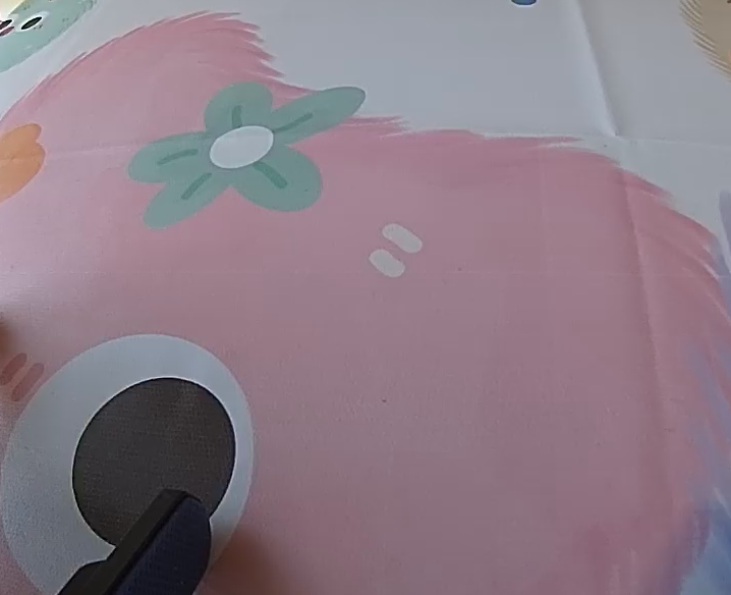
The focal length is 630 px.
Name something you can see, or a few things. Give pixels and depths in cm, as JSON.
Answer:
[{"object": "cartoon-printed sheet", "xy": [492, 301], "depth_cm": 14.5}]

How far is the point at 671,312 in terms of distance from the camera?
136 millimetres

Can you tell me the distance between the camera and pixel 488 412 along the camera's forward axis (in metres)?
0.128

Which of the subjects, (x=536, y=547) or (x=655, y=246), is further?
(x=655, y=246)

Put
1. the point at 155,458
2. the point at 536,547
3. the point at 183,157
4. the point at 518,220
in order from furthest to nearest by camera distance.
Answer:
1. the point at 183,157
2. the point at 518,220
3. the point at 155,458
4. the point at 536,547

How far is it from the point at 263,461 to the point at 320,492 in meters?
0.015

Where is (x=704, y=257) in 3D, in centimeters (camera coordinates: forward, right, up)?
(14.5, 8.7, 1.1)

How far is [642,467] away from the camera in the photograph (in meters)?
0.115

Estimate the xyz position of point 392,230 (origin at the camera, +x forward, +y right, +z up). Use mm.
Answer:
(163, 7, 17)

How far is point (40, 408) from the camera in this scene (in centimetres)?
14.5

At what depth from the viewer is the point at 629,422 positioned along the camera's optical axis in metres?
0.121

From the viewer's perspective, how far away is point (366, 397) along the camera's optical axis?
135 millimetres

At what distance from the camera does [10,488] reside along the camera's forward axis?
5.21 inches

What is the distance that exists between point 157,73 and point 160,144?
2.00 inches

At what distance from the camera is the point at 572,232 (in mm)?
155

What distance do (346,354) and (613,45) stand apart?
16.1 cm

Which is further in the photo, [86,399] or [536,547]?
[86,399]

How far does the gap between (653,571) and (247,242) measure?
12.7 cm
